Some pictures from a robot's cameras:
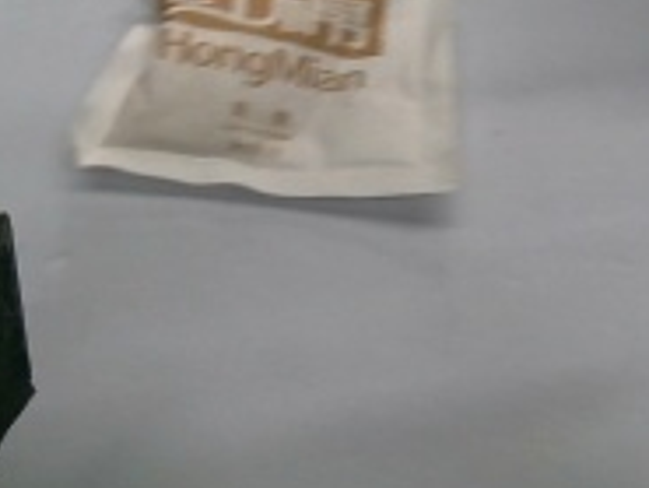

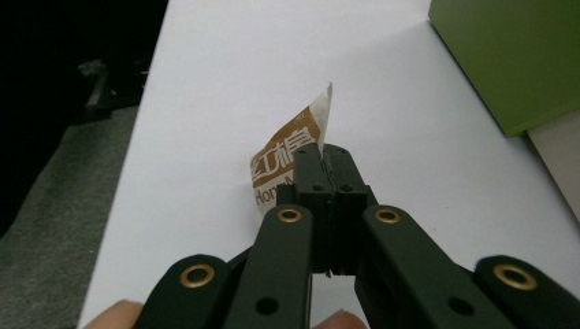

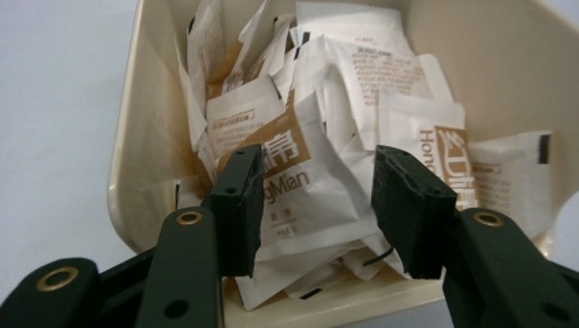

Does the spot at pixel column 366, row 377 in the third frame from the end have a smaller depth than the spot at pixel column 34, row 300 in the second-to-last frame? yep
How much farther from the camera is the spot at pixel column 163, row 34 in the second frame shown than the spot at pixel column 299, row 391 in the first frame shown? 5.6in
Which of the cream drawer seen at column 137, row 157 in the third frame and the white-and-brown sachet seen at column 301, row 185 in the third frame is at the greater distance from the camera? the white-and-brown sachet
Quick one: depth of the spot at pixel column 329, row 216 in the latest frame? 3.9in
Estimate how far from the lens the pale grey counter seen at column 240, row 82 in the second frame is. 8.1in
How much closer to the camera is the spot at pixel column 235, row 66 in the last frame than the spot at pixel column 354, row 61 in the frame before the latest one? 2.6in
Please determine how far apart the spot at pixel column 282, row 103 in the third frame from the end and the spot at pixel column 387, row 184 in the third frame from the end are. 0.9in
